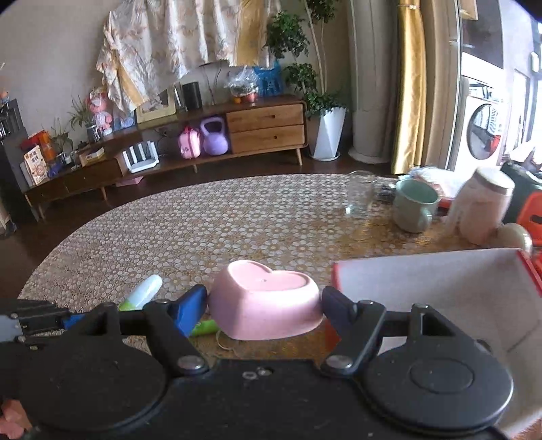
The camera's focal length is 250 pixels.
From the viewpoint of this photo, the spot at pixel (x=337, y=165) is 66.4in away.
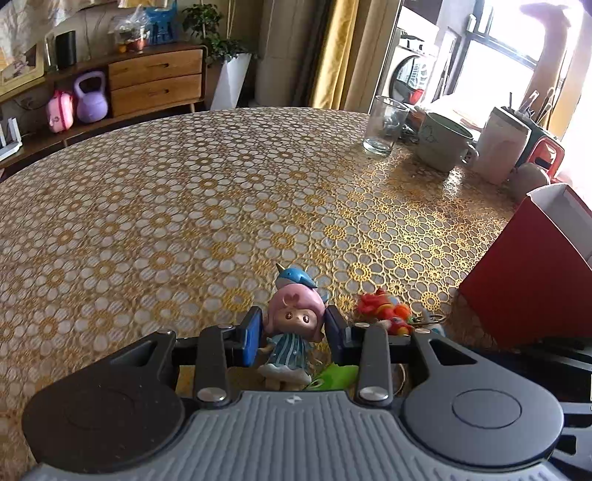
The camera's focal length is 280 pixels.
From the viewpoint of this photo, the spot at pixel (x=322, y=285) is 7.9in away.
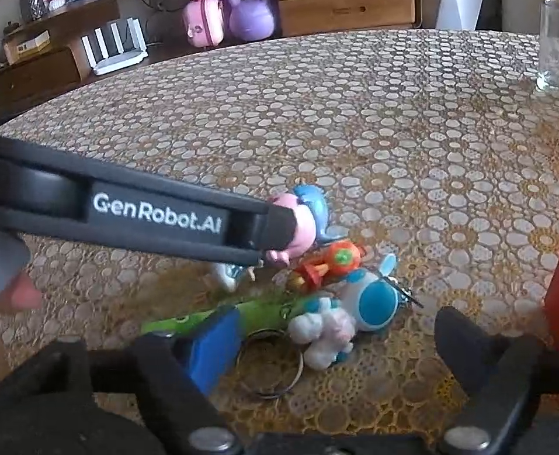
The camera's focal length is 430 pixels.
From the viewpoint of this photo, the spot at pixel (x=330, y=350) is 6.6in away.
